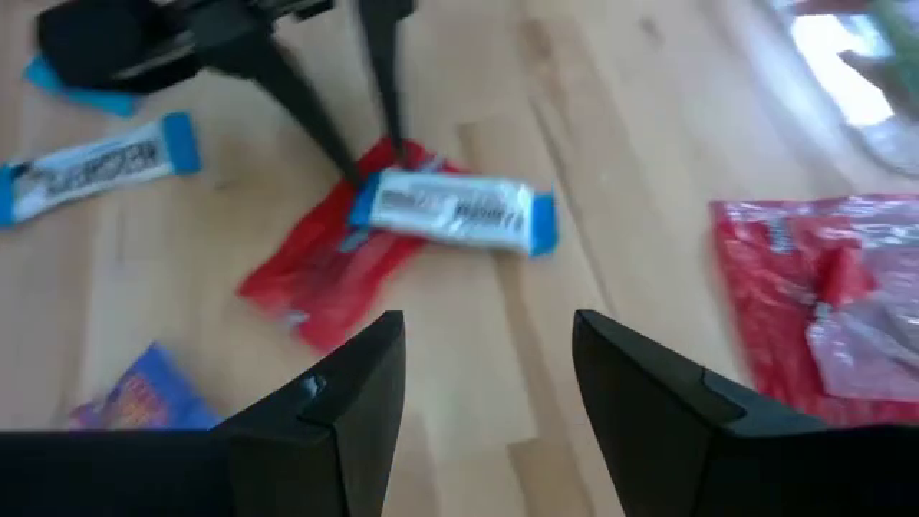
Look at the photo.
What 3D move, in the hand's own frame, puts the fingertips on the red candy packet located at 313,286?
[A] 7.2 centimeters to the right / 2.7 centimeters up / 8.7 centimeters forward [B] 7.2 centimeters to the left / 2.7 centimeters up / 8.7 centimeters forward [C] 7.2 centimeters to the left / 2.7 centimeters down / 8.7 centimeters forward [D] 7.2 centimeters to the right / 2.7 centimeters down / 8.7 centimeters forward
[C]
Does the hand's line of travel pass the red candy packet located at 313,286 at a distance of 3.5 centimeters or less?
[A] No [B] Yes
[A]
